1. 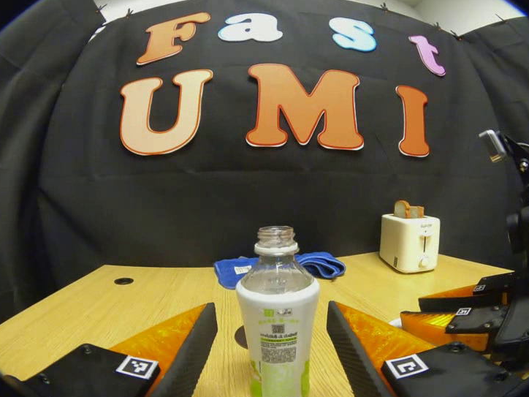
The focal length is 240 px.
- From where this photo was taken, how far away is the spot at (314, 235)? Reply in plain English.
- From the viewpoint of this photo, the spot at (314, 235) is 68.5 centimeters away.
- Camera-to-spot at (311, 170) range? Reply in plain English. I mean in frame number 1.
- Measured from the camera, the spot at (311, 170) is 64.7 centimeters away.
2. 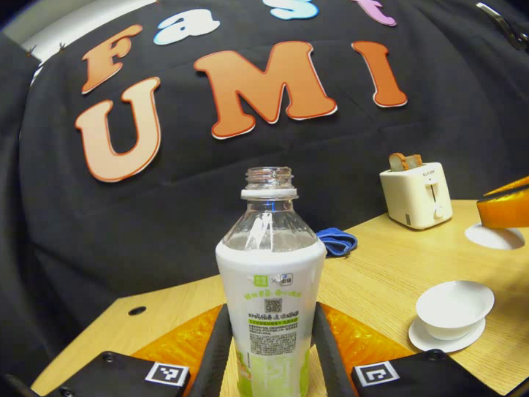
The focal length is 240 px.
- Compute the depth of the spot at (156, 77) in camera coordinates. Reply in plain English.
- The camera sees the spot at (156, 77) at a depth of 55.9 centimeters.
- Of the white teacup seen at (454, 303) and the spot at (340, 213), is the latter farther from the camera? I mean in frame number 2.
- Yes.
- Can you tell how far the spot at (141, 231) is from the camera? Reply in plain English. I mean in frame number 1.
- Seen from the camera, the spot at (141, 231) lies at a depth of 61.3 centimeters.
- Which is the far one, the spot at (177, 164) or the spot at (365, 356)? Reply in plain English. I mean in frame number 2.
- Of the two, the spot at (177, 164) and the spot at (365, 356), the farther is the spot at (177, 164).
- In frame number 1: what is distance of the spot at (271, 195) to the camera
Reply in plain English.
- Seen from the camera, the spot at (271, 195) lies at a depth of 64.3 centimeters.
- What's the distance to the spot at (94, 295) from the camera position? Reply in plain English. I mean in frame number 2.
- The spot at (94, 295) has a depth from the camera of 54.9 centimeters.
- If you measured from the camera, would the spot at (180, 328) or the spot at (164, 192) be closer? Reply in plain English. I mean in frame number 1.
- Of the spot at (180, 328) and the spot at (164, 192), the one in front from the camera's view is the spot at (180, 328).
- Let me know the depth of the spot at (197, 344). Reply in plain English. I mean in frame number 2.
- The camera sees the spot at (197, 344) at a depth of 8.5 centimeters.
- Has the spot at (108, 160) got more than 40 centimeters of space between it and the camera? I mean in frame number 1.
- Yes.
